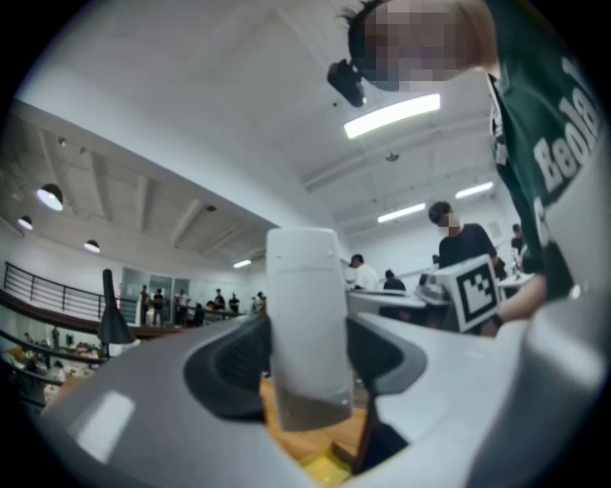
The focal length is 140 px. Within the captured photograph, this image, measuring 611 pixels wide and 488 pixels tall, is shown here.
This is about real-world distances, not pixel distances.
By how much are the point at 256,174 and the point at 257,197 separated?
35.3 cm

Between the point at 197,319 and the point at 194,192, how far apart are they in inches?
133.06

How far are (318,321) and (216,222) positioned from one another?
4419 mm

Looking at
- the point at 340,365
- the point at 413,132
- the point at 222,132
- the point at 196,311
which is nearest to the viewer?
the point at 340,365

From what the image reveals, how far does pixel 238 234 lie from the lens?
415.7 cm

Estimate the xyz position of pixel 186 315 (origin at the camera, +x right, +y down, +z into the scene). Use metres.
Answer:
(-3.591, 2.114, 3.303)

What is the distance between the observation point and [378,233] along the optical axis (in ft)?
14.338

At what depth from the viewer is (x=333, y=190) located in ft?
10.398

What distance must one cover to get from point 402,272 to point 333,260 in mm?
4635

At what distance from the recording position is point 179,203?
277.6cm

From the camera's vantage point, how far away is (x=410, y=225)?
12.903 ft

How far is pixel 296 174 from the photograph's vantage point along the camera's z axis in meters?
2.674

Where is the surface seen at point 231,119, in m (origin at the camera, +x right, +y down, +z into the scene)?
(-1.007, -1.671, 1.430)

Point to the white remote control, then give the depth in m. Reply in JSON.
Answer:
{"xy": [307, 319], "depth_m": 0.092}

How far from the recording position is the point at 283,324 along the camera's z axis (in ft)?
0.297

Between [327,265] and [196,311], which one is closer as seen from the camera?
[327,265]

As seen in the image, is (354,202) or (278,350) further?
(354,202)

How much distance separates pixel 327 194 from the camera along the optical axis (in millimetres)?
3281
